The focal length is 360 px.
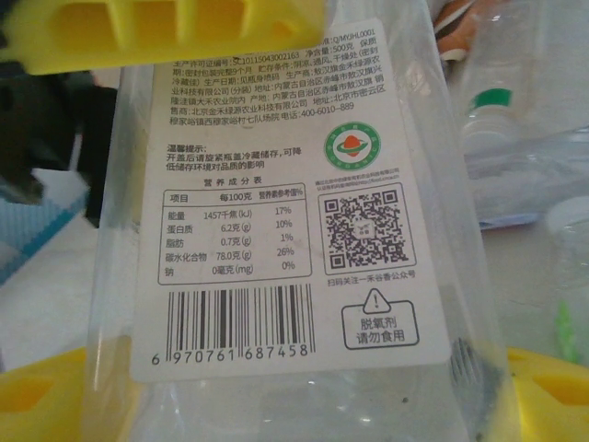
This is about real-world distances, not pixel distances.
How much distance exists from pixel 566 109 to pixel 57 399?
39.2 centimetres

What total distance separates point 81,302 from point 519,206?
1.407 feet

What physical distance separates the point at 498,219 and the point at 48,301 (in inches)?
18.65

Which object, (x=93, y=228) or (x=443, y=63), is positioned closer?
(x=443, y=63)

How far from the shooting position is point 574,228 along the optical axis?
0.209 metres

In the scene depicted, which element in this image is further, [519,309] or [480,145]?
[480,145]

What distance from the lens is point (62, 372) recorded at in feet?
0.242

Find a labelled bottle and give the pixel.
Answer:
(276, 203)

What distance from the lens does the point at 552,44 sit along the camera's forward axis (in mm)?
357

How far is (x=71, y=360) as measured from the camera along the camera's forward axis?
78 mm

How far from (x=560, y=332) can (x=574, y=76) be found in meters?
0.244

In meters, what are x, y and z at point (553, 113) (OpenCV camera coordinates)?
(0.228, -0.094, 0.310)

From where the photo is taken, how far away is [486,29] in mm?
344

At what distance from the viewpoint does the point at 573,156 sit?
23.0 centimetres

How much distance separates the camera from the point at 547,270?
0.240 m

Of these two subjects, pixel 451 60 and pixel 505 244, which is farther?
pixel 451 60

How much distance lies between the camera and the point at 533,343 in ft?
0.720

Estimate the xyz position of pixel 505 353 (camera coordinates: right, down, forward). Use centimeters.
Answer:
(4.7, 2.9, 7.9)
